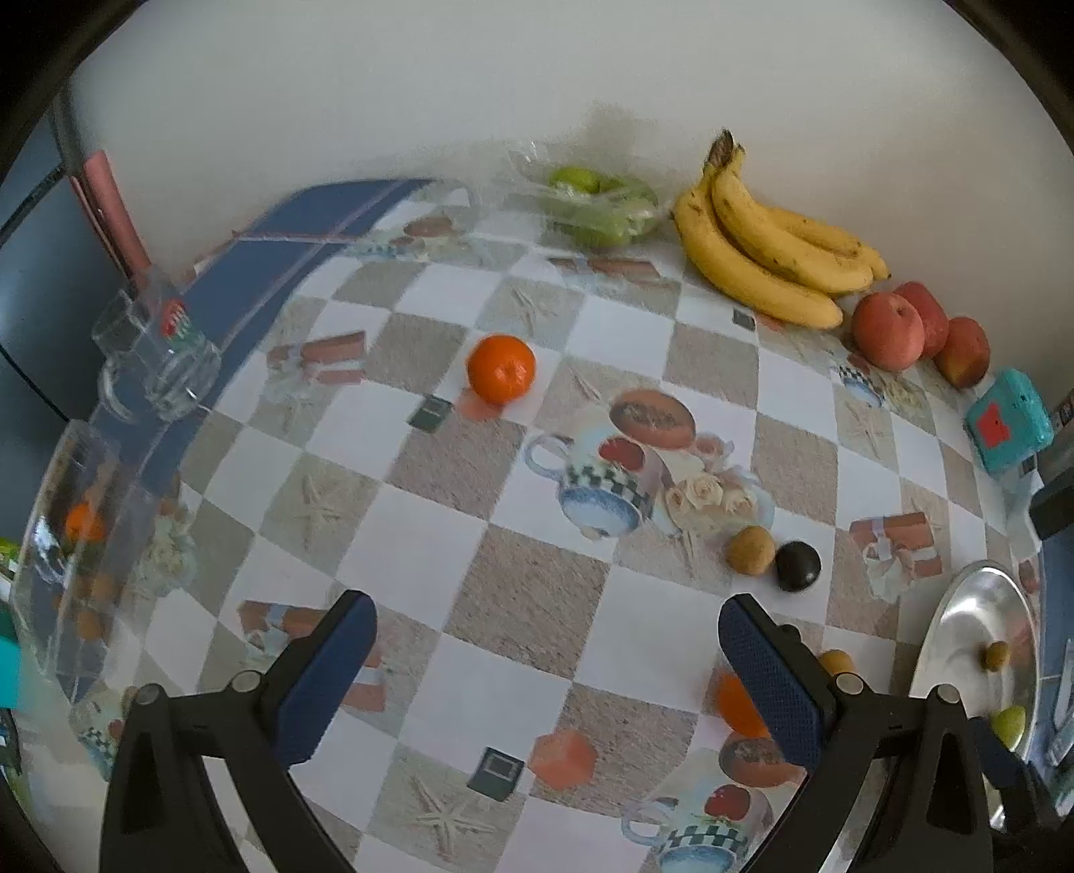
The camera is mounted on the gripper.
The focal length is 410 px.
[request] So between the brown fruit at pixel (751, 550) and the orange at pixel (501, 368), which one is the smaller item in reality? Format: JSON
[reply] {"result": "brown fruit"}
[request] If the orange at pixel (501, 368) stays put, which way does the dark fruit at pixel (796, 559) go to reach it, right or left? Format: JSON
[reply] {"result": "left"}
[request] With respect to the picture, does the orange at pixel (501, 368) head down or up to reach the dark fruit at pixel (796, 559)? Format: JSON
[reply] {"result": "down"}
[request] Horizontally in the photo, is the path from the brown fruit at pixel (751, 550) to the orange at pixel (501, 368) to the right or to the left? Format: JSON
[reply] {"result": "left"}
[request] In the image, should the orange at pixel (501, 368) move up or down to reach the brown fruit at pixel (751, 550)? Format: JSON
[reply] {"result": "down"}
